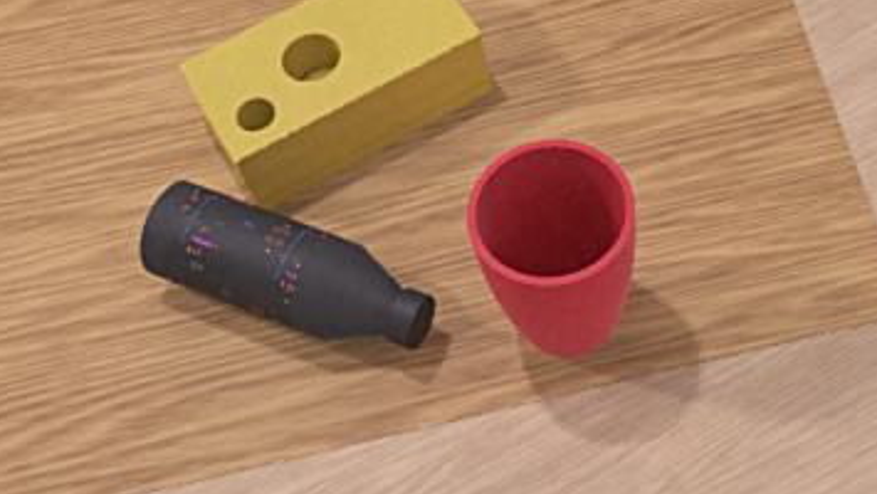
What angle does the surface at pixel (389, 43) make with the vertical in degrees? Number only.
90

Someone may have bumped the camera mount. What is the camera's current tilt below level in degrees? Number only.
59

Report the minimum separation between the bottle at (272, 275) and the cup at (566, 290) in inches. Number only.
1.3

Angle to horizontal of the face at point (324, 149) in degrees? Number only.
90

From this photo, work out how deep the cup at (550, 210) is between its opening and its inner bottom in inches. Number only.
3.9

